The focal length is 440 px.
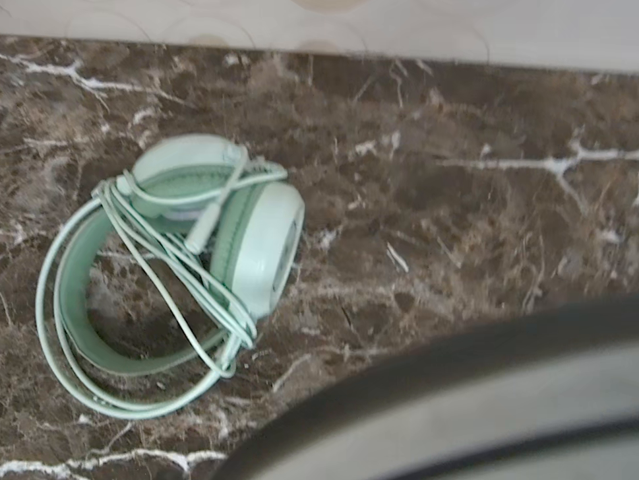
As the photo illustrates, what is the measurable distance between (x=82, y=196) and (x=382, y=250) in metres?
0.278

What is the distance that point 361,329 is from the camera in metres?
0.390

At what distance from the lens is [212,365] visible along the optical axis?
0.296 m

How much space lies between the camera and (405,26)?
0.451 m

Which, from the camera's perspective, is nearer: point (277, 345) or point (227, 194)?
point (227, 194)

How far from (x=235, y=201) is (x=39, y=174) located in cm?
22.8

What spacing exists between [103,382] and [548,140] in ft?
1.440

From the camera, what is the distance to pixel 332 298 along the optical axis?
393 mm

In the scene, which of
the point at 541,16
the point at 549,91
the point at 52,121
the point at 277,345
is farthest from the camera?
the point at 549,91

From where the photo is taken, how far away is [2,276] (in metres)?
0.347

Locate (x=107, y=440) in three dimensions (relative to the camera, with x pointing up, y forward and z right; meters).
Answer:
(-0.153, 0.327, -0.170)

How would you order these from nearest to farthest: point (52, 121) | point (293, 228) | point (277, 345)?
point (293, 228), point (277, 345), point (52, 121)

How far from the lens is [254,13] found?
424 mm

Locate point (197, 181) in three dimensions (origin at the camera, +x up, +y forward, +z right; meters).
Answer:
(0.038, 0.302, -0.086)

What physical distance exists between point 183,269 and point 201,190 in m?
0.054

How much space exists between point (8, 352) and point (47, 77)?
268mm

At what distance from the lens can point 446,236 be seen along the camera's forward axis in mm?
426

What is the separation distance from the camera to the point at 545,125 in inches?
18.57

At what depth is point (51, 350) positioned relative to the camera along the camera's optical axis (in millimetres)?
324

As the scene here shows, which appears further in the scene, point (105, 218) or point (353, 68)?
point (353, 68)

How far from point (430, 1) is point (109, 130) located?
310mm

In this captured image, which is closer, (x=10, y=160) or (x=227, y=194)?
(x=227, y=194)

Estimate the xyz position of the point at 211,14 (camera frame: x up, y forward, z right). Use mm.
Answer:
(206, 422, -106)
